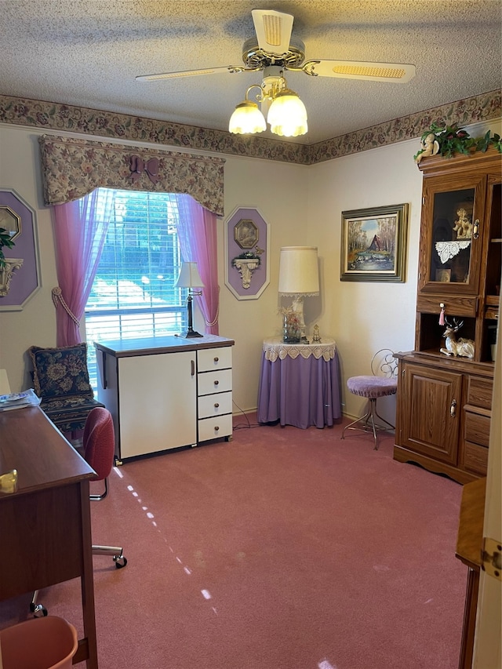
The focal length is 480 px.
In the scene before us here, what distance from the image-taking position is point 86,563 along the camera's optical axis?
178 cm

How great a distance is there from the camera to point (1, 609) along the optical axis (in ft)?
7.04

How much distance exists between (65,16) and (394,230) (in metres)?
2.89

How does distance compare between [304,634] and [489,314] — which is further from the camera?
[489,314]

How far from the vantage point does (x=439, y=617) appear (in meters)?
2.08

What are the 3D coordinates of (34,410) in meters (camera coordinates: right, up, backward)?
(-1.12, -0.39, -2.51)

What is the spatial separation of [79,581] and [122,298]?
2.39 meters

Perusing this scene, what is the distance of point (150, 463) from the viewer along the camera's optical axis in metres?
3.69

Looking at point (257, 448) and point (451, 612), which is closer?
point (451, 612)

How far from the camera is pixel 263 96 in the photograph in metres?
2.48

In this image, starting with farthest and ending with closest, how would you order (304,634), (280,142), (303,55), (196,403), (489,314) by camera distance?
(280,142)
(196,403)
(489,314)
(303,55)
(304,634)

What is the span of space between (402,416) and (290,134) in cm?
226

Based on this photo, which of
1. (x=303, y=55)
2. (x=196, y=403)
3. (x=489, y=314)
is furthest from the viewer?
(x=196, y=403)

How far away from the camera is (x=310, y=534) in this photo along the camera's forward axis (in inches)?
107

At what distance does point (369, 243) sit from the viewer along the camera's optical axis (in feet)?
14.4

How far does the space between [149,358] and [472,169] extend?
2.60 metres

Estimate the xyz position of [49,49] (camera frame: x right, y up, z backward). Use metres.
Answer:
(-1.10, 1.55, -2.64)

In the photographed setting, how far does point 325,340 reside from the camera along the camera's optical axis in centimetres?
459

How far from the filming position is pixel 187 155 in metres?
4.20

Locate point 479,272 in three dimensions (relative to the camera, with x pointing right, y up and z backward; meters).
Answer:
(1.49, 0.40, -3.16)

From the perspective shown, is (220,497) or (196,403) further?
(196,403)

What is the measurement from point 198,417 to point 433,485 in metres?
1.84

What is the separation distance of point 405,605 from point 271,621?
0.61 meters
